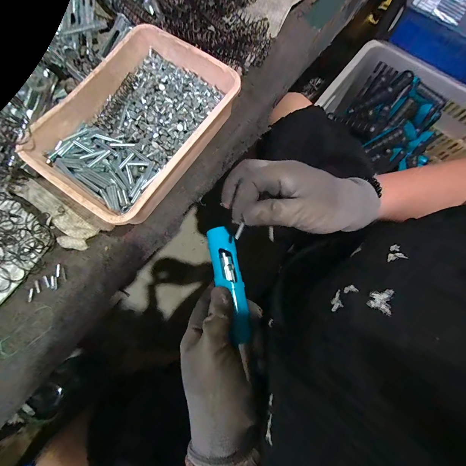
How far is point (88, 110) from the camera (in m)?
0.236
